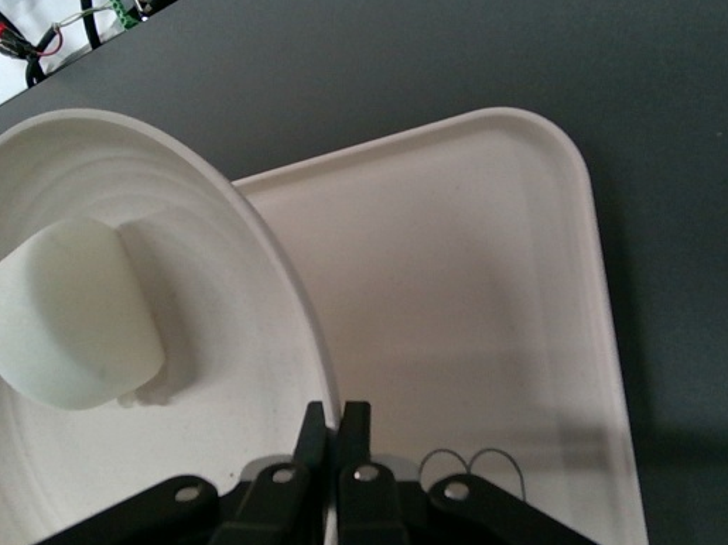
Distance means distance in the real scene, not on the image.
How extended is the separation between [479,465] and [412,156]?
0.123 metres

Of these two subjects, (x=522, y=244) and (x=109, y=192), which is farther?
(x=522, y=244)

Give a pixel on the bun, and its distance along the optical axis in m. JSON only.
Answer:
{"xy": [65, 316], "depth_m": 0.170}

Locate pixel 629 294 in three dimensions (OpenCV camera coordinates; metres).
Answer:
(0.089, 0.007, 0.183)

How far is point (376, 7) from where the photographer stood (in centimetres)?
23.9

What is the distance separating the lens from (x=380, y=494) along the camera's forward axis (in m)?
0.112

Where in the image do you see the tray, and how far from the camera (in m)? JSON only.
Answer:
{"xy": [472, 290], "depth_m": 0.207}

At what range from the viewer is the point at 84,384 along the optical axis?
0.570ft

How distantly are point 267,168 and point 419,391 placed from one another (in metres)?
0.128

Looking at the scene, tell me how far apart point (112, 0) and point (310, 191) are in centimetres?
21.0

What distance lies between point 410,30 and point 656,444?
18.3 cm

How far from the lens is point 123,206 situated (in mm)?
179

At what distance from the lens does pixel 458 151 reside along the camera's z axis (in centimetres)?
21.3

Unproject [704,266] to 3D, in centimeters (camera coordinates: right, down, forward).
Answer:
(10.8, -0.2, 17.2)

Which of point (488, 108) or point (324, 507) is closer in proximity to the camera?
point (324, 507)

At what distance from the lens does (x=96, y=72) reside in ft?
1.109

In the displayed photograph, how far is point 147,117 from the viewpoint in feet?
1.022

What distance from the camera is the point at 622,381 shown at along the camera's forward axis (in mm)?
184
